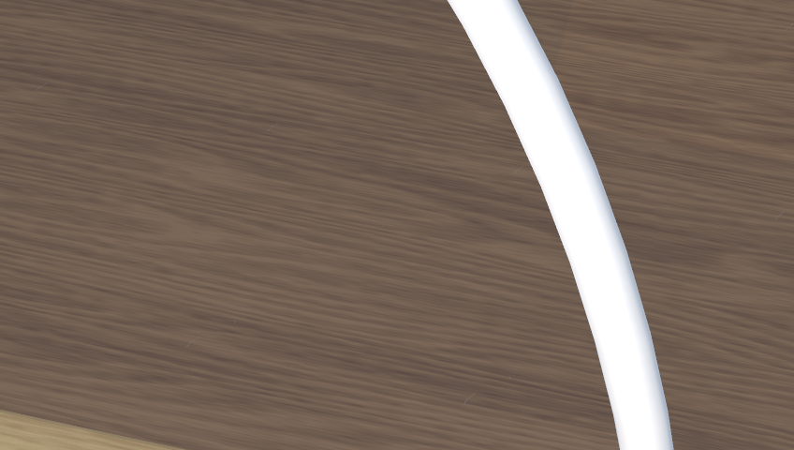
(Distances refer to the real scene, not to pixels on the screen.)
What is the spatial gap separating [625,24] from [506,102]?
5.410 ft

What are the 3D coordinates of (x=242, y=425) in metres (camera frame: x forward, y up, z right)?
(1.402, -0.245, -0.189)

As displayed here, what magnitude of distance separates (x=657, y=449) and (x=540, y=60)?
7.5cm

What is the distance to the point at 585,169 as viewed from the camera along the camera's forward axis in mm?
183

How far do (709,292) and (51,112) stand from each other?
971 mm

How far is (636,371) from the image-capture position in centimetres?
19.7

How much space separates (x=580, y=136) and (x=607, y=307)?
0.029 meters

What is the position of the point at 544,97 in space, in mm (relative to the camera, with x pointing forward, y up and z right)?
(180, 20, 23)

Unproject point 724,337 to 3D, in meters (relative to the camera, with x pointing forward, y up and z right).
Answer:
(1.462, -0.144, 0.418)

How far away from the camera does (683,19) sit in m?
1.776

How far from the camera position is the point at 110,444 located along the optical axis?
0.482 m

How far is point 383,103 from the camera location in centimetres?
168.8

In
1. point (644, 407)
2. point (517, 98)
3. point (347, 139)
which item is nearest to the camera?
point (517, 98)

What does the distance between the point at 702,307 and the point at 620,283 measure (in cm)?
135.1

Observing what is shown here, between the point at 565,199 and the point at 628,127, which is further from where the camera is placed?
the point at 628,127

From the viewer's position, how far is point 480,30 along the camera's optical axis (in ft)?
0.590

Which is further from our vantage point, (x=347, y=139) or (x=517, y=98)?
(x=347, y=139)

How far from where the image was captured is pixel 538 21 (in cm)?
177.7

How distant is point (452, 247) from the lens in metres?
1.544

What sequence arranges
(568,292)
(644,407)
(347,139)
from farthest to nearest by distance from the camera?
(347,139) > (568,292) > (644,407)

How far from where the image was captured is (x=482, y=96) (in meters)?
1.693

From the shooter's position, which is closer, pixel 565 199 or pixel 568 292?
pixel 565 199
